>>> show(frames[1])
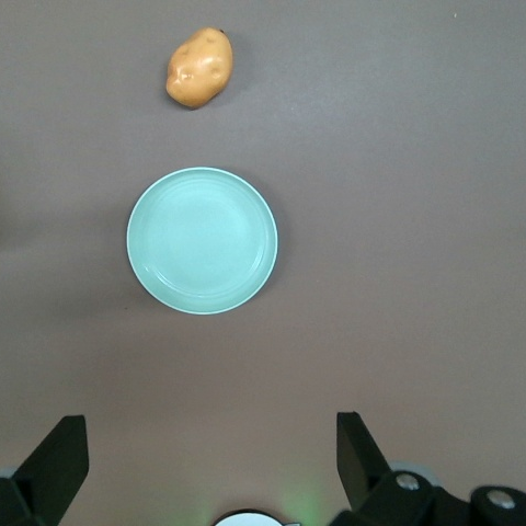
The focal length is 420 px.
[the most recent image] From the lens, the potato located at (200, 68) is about forty-eight centimetres away.
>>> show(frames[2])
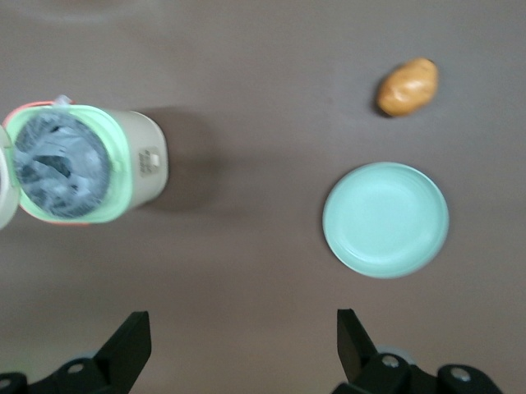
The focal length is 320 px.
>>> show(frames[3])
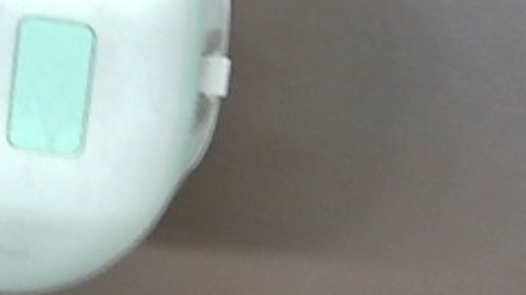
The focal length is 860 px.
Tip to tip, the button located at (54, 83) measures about four centimetres.
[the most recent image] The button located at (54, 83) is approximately three centimetres in width.
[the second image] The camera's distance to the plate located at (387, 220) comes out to fifty-four centimetres.
